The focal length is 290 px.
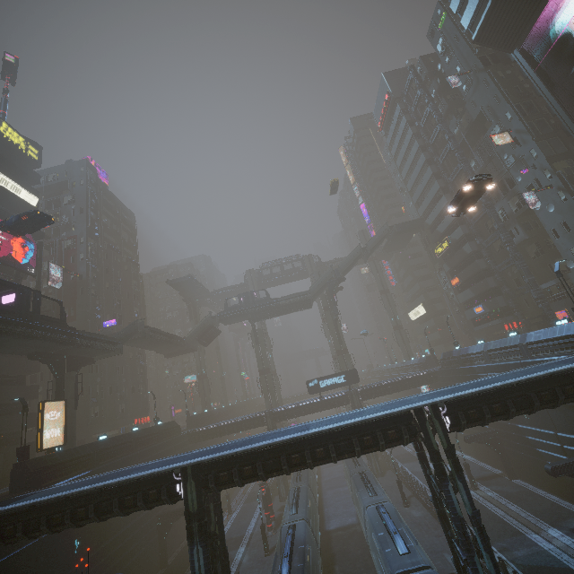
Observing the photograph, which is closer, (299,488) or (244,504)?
(299,488)

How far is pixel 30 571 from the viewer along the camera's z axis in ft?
61.2

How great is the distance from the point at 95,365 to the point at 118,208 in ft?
120

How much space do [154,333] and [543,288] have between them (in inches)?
2103

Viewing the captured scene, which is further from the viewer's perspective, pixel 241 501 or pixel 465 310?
pixel 465 310

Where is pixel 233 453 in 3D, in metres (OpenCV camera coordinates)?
(-2.75, 8.58, 14.80)

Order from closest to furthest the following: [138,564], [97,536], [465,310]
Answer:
[97,536] → [138,564] → [465,310]

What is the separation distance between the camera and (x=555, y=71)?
2969cm

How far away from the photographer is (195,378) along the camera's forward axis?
78.1 metres

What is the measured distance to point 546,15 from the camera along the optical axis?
35906 mm

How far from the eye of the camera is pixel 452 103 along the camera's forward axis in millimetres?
45031

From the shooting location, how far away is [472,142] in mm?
44031

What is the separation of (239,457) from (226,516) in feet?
114

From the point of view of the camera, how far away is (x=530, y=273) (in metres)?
36.0

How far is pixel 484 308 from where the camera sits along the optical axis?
4381cm

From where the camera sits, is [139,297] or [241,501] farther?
[139,297]

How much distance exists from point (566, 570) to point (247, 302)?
46.4 m

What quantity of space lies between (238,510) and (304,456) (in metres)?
35.9

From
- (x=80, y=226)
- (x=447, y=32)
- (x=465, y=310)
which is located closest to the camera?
(x=447, y=32)

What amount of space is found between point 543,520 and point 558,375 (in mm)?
17034

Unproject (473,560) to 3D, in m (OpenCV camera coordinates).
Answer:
(8.95, 13.14, 13.80)

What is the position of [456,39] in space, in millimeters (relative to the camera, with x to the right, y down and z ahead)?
(23799, -34725, 40188)

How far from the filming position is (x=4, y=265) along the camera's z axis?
3172 cm
